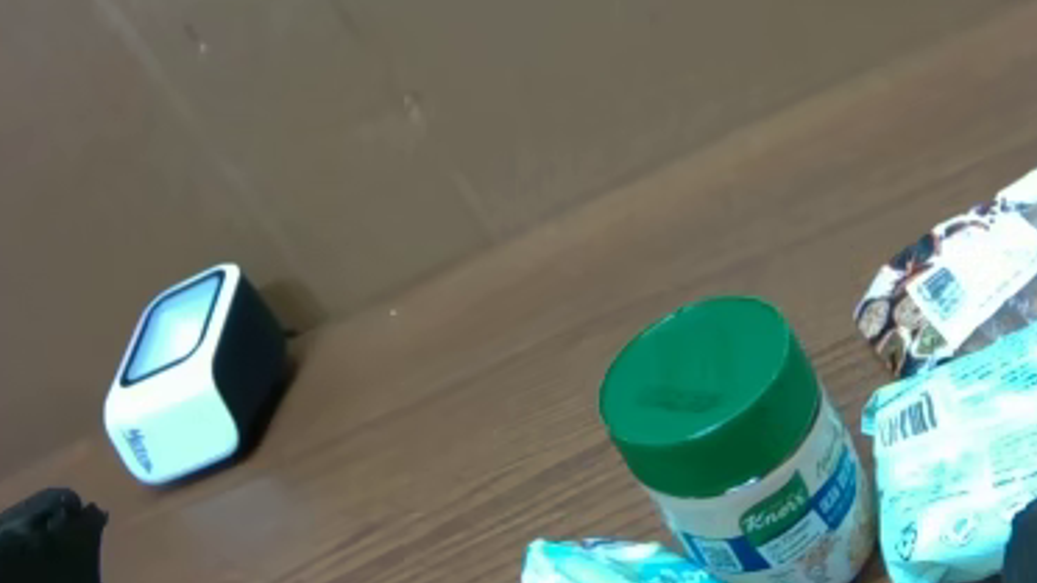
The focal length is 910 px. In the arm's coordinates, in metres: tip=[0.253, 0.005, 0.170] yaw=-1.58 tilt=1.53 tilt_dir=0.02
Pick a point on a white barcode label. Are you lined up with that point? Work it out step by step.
White barcode label: pixel (993, 255)
Where the gripper would land if it went straight down: below the image
Error right in the image ≈ 0.089 m
Error up in the image ≈ 0.216 m
Image right, in the arm's axes = (cos(yaw), sin(yaw)) = (cos(-1.58), sin(-1.58)) = (-0.009, -1.000)
Image up, in the arm's axes = (-sin(yaw), cos(yaw)) = (1.000, -0.009)
Move = error right × image right + error up × image up = 0.089 × (-0.009, -1.000) + 0.216 × (1.000, -0.009) = (0.215, -0.091) m
New position = tip + move = (0.253, 0.005) + (0.215, -0.091) = (0.468, -0.086) m
Length of the move = √(0.215² + (-0.091)²) = 0.233 m
Lined up (within 0.02 m)? 0.233 ≥ 0.02, so no
